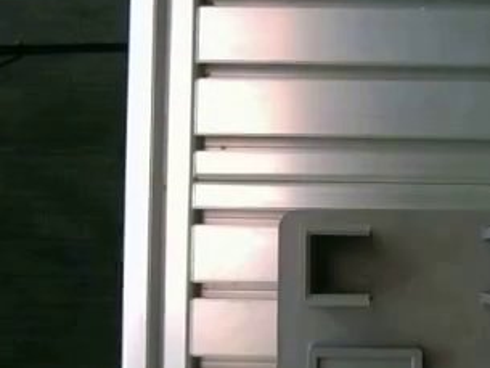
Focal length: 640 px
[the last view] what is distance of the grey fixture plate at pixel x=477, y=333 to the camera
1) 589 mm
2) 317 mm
2
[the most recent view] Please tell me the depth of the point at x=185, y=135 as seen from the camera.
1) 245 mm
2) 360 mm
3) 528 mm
2
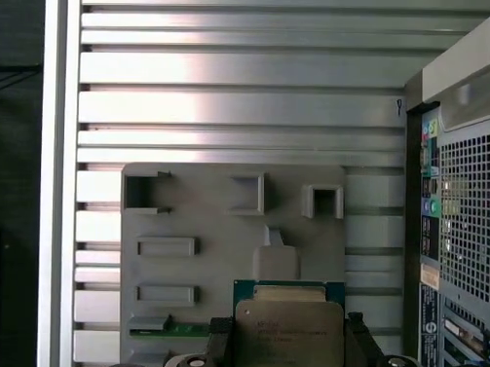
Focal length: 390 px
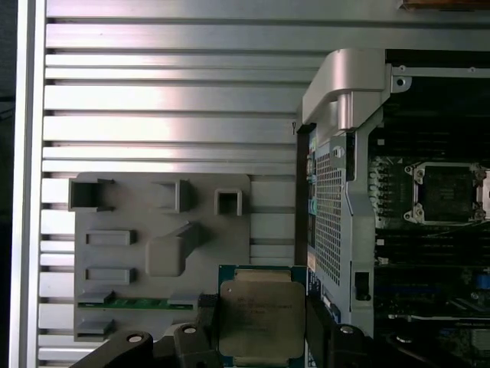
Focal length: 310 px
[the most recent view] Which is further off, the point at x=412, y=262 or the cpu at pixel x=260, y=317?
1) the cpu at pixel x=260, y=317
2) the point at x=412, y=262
2
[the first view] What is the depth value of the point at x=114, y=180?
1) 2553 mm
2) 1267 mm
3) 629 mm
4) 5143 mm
2
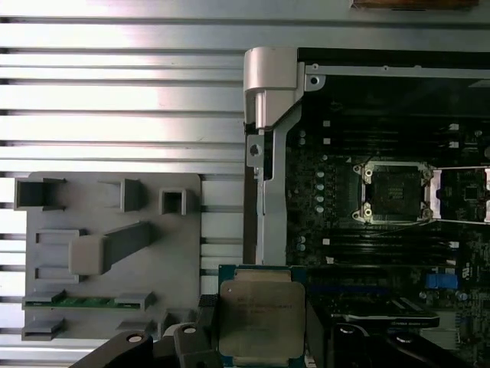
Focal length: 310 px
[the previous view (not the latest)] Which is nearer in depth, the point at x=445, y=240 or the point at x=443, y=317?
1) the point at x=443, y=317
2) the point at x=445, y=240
1
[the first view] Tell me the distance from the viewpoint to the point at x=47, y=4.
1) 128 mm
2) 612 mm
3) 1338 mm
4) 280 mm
3
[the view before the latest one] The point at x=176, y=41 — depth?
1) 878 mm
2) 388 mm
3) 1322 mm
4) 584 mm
2
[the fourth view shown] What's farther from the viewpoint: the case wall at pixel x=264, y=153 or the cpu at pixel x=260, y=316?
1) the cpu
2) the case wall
2
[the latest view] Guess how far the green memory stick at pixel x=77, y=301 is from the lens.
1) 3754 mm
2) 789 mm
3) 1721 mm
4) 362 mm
4
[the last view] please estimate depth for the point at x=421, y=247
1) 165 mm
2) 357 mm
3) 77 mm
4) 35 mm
2
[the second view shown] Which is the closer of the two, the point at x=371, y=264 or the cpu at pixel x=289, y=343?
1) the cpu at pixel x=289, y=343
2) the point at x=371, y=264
1
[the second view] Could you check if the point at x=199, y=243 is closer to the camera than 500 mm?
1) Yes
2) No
1
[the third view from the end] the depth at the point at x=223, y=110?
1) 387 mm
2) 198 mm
1
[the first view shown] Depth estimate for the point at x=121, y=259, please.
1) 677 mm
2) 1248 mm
2
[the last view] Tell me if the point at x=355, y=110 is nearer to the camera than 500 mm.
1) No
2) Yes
2
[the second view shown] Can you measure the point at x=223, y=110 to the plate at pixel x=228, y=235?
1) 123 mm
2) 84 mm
1
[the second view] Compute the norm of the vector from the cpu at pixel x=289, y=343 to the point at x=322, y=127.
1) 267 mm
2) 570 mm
1
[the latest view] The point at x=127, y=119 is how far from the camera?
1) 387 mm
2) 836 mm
1
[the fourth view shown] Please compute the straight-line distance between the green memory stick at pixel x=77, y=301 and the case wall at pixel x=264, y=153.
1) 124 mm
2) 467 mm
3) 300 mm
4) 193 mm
3
